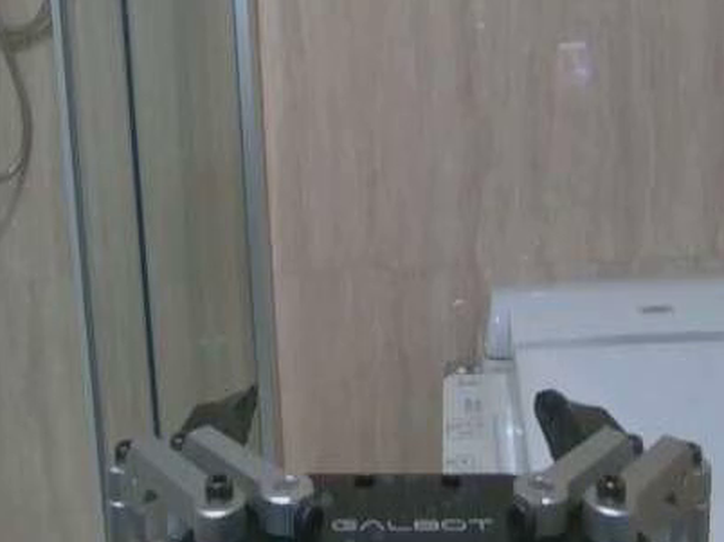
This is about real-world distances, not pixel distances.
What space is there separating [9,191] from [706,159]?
4.048ft

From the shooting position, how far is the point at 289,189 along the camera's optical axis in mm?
1041

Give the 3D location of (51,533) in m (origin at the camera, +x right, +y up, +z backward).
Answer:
(-0.602, -0.380, -1.162)

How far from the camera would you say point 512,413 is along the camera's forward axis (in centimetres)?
73.3

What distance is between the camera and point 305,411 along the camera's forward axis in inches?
42.83

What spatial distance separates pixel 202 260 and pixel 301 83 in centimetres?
28.4

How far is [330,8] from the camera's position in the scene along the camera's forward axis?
3.267 ft

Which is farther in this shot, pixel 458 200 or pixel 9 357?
pixel 9 357

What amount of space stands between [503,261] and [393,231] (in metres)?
0.195

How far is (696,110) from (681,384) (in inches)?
18.17

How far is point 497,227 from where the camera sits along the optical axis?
3.296 ft

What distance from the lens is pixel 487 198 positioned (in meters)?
1.001

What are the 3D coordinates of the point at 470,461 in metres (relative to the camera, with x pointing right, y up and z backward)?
(0.127, -0.167, -0.694)

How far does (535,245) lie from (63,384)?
889 mm

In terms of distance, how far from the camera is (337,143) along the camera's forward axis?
3.347ft

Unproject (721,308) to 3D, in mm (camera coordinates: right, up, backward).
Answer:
(466, -37, -750)

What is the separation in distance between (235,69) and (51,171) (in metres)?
0.373

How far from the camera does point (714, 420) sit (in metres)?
0.614

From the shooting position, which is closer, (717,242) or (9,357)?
(717,242)

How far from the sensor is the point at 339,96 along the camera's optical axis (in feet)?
3.316

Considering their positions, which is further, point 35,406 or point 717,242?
point 35,406
